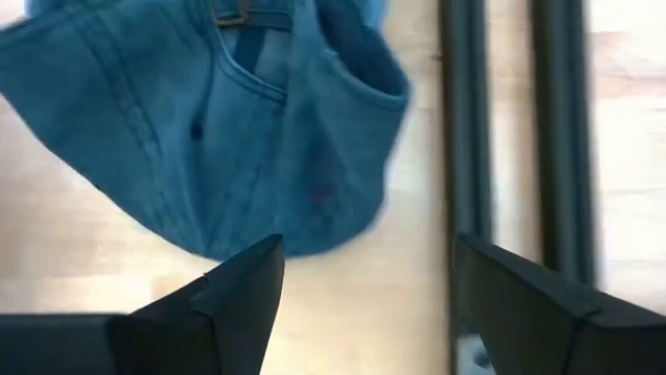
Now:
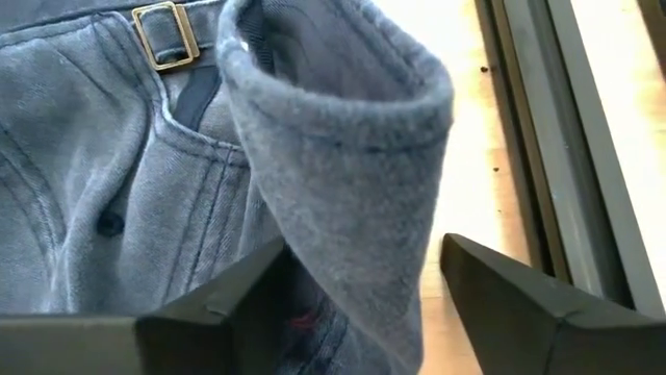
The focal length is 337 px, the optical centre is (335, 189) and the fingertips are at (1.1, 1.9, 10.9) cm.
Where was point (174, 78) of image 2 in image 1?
[227, 31]
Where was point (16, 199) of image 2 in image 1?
[119, 107]
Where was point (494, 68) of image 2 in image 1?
[440, 58]
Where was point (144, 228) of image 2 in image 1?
[219, 135]
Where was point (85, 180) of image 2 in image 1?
[173, 100]
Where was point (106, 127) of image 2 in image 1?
[184, 62]
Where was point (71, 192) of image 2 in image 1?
[161, 106]
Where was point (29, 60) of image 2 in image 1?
[139, 11]
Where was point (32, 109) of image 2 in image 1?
[138, 45]
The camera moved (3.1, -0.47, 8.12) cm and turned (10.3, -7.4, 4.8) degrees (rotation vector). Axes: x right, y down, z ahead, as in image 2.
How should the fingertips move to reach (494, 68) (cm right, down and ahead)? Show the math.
In image 1: (440, 58)
Lens distortion: small
Without the rotation = (440, 58) rotated by (-10.3, 7.4, -4.8) degrees = (474, 110)
Shift in y = 110 − 68 = 42 px
Pixels from centre = 110 − 189 = -79 px
Depth = (focal length × move down − pixels from centre × move ahead) ÷ shift = (337 × (-0.47) − (-79) × 8.12) ÷ 42 = (-158.39 − (-641.48)) ÷ 42 = 483.09 ÷ 42 = 11.5 cm
Right of the camera = (x − centre x) × depth ÷ focal length = (494 − 335) × 11.5 ÷ 337 = 5.4 cm
Down from the camera = (y − centre y) × depth ÷ focal length = (68 − 189) × 11.5 ÷ 337 = -4.1 cm
Offset = (right, down, depth) − fingertips = (5.4, -4.1, 11.5) − (1.1, 1.9, 10.9) = (4.3, -6.0, 0.6) cm
Would the fingertips close on that exact spot? no
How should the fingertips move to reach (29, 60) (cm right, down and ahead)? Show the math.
In image 1: (139, 11)
Lens distortion: small
Without the rotation = (139, 11) rotated by (-10.3, 7.4, -4.8) degrees = (194, 103)
Shift in x = 194 − 29 = 165 px
Pixels from centre = 194 − 335 = -141 px
Depth = (focal length × move right − pixels from centre × move ahead) ÷ shift = (337 × 3.1 − (-141) × 8.12) ÷ 165 = (1044.7 − (-1144.92)) ÷ 165 = 2189.62 ÷ 165 = 13.3 cm
Right of the camera ≈ -12.3 cm
Down from the camera ≈ -5.1 cm
Offset = (right, down, depth) − fingertips = (-12.3, -5.1, 13.3) − (1.1, 1.9, 10.9) = (-13.4, -7.0, 2.4) cm
Would the fingertips close on that exact spot? no
